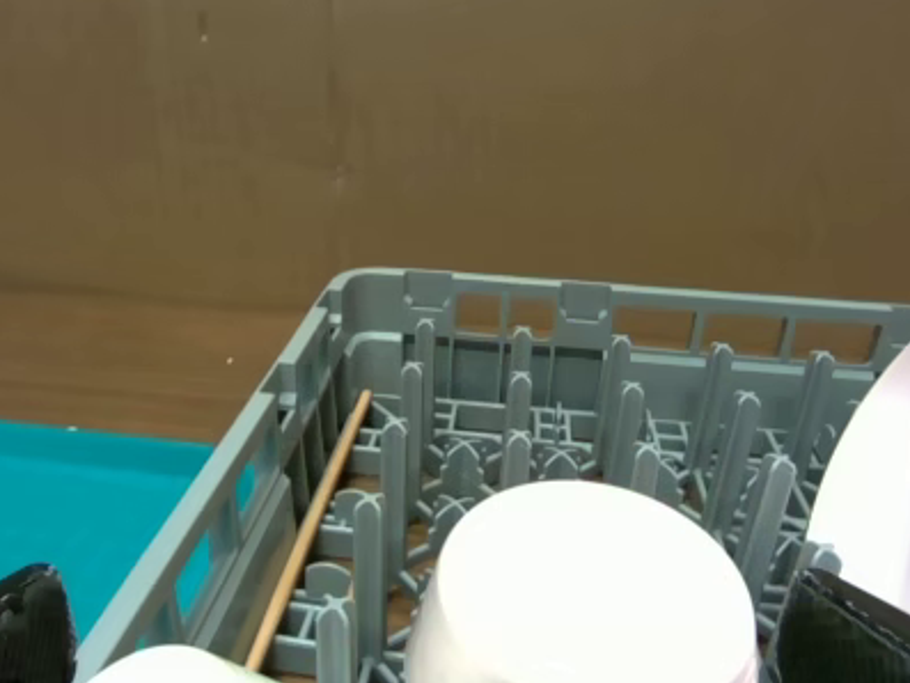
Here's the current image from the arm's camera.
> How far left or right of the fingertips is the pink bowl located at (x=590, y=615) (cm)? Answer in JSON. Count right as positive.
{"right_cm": 4.9}
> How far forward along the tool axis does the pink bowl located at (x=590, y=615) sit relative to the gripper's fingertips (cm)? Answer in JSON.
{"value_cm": 9.2}
